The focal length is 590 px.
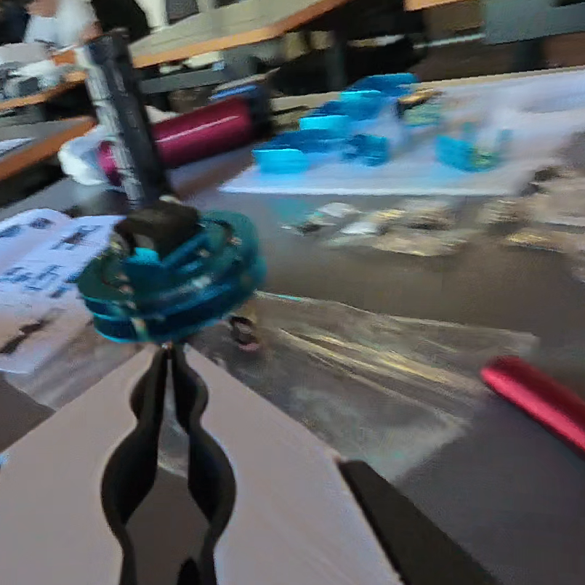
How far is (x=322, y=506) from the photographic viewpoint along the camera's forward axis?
0.084 m

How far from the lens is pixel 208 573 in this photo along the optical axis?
69 millimetres

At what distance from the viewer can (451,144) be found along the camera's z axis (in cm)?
56.8

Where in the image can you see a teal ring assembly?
(172, 286)

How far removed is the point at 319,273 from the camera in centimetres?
46.7

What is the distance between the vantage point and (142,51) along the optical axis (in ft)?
7.530

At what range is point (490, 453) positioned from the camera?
0.909ft
